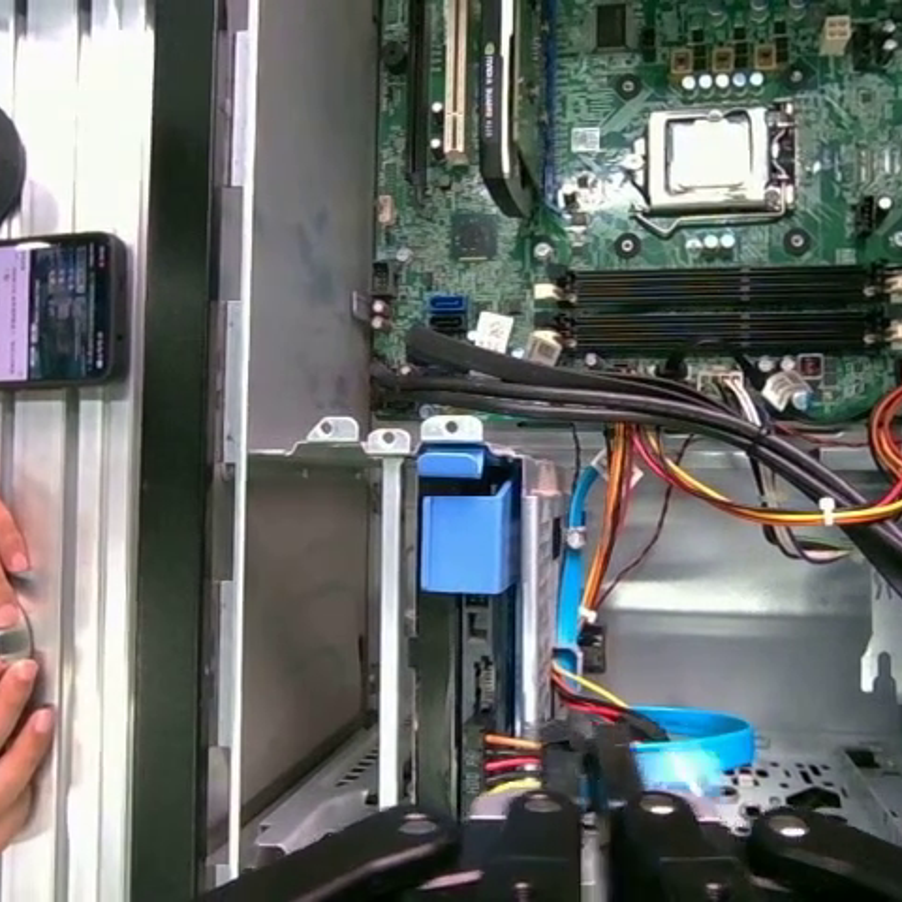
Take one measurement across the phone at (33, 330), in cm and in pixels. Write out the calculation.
Actual span ≈ 8.0 cm
Edges: (33, 237), (33, 388)
Apparent span = 388 - 237 = 151 px
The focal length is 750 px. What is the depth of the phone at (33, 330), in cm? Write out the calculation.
Depth = focal length * actual span / apparent span = 750 * 8.0 / 151 = 39.7 cm
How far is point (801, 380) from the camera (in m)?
0.31
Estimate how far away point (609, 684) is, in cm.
35.0
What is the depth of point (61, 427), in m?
0.40
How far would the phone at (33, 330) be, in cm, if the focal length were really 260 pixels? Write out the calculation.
Depth = focal length * actual span / apparent span = 260 * 8.0 / 151 = 13.8 cm
